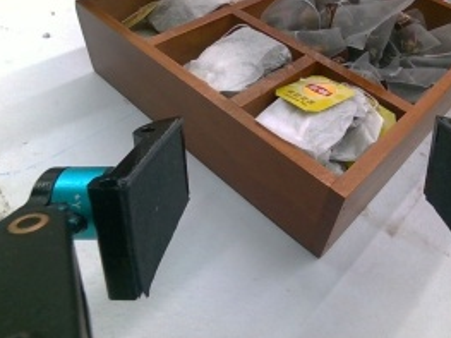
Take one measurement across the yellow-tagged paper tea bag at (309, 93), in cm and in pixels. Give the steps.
Real size ≈ 3.7 cm
Endpoints: (276, 93), (354, 93)
Apparent size = 354 - 276 = 78 px
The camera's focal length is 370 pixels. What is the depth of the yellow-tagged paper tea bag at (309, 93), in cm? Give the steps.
Distance = focal length · real size / apparent size = 370 · 3.7 / 78 = 17.6 cm
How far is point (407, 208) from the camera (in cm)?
20.0
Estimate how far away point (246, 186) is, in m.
0.184
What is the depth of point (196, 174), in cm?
20.2
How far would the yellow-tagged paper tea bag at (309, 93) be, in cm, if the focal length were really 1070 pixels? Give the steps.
Distance = focal length · real size / apparent size = 1070 · 3.7 / 78 = 50.8 cm
